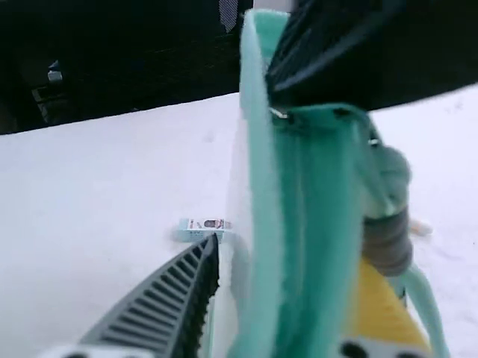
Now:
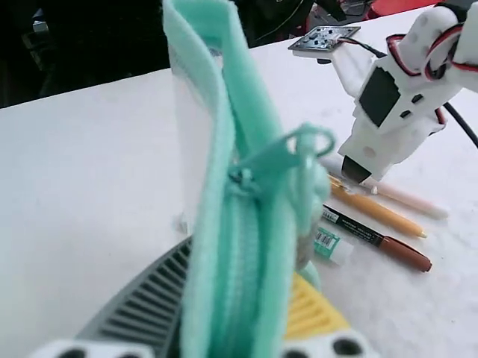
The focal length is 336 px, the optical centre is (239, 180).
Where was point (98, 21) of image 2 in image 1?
[110, 71]
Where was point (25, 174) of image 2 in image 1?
[33, 192]
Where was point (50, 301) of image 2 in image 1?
[48, 304]
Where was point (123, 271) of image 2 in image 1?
[121, 278]
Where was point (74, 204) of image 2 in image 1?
[78, 218]
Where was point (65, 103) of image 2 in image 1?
[76, 133]
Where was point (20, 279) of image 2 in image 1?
[20, 284]
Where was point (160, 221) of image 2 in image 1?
[160, 233]
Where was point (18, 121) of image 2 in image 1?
[30, 147]
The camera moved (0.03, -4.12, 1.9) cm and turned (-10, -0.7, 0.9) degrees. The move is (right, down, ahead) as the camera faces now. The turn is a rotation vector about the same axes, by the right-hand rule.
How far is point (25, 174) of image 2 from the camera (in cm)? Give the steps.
Same point in image 1: (33, 192)
Lens distortion: small
Without the rotation = (33, 192) rotated by (10, 0.7, -0.9) degrees = (37, 136)
Parallax in y = 136 - 174 = -38 px
Pixels from centre = 136 - 180 = -44 px
Depth = (focal length * move down - pixels from centre * move ahead) / parallax = (336 * (-4.12) - (-44) * 1.9) / (-38) = (-1384.32 - (-83.6)) / (-38) = -1300.72 / (-38) = 34.2 cm
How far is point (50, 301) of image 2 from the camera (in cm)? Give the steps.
Same point in image 1: (48, 304)
Lens distortion: small
Without the rotation = (48, 304) rotated by (10, 0.7, -0.9) degrees = (64, 243)
Parallax in y = 243 - 301 = -58 px
Pixels from centre = 243 - 180 = 63 px
Depth = (focal length * move down - pixels from centre * move ahead) / parallax = (336 * (-4.12) - 63 * 1.9) / (-58) = (-1384.32 - 119.7) / (-58) = -1504.02 / (-58) = 25.9 cm
